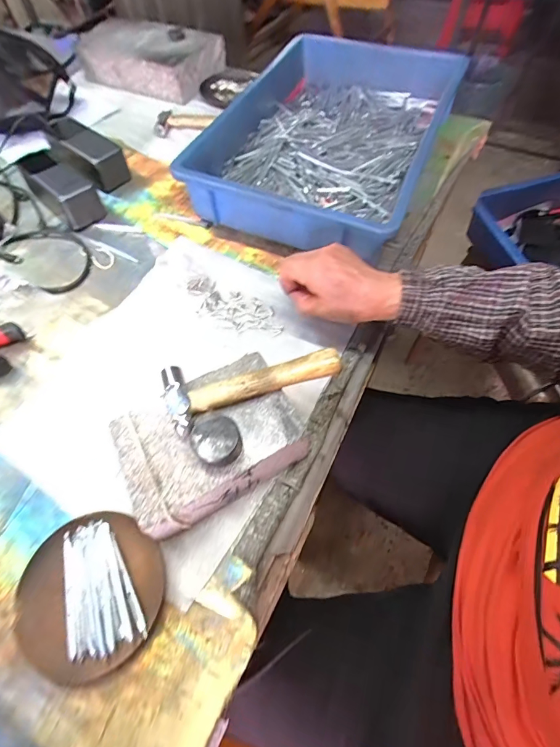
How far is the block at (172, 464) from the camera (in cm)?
34.5
